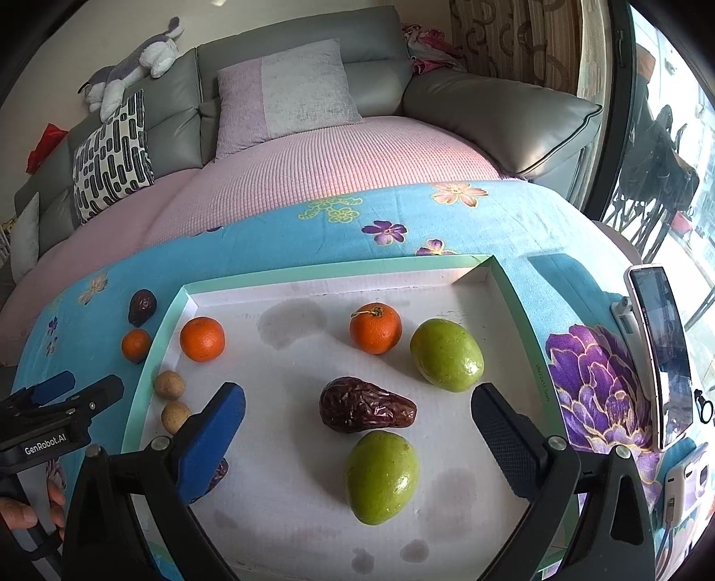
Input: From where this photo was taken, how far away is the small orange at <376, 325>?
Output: 17.6cm
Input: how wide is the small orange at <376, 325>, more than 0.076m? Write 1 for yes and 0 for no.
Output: 0
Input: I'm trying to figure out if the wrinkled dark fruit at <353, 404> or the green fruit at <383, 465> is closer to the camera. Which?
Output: the green fruit
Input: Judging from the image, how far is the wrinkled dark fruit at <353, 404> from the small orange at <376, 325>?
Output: 5.5cm
